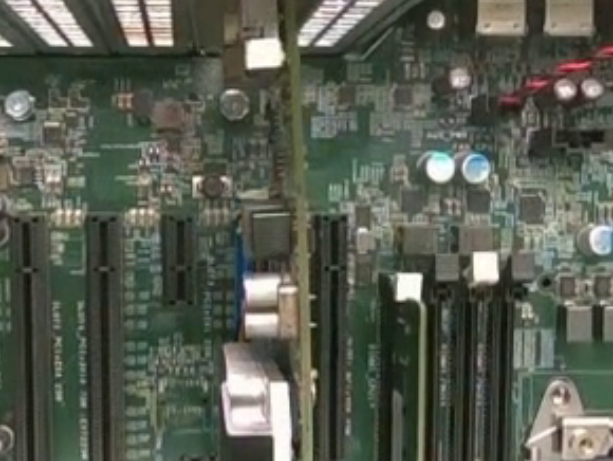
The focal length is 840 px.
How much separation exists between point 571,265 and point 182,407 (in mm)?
116

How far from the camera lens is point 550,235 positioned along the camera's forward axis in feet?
0.791

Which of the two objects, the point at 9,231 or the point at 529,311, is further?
the point at 529,311

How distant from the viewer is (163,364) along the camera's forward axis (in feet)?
0.748

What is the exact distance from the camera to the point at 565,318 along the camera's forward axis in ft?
0.782

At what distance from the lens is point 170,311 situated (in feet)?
0.747

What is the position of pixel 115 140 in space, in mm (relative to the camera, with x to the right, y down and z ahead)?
(-52, -24, 223)

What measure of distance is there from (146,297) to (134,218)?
0.072ft

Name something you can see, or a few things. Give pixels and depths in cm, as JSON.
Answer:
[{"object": "motherboard", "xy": [110, 140], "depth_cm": 22.3}, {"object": "graphics card", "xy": [261, 415], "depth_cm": 13.4}]

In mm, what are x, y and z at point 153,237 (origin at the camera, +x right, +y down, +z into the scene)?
(-42, 2, 226)

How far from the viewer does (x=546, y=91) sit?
0.237 metres

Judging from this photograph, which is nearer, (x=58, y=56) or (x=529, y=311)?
(x=58, y=56)

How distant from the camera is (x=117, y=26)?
184mm

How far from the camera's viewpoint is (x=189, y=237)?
0.725 feet

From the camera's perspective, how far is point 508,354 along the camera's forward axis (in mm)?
235

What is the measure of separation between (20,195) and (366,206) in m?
0.095

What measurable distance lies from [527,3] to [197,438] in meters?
0.147
